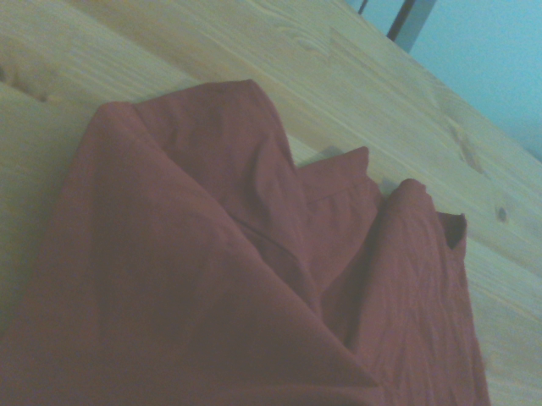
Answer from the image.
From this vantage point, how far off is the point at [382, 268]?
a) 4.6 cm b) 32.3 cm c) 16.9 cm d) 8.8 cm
b
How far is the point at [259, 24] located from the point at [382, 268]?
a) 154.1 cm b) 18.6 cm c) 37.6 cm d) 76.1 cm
b
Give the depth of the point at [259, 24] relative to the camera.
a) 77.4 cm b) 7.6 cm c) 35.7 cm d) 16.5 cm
c
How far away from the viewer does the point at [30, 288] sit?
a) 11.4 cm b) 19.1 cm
b
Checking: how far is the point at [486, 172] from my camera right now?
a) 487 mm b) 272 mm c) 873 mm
a
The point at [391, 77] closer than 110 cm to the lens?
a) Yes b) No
a
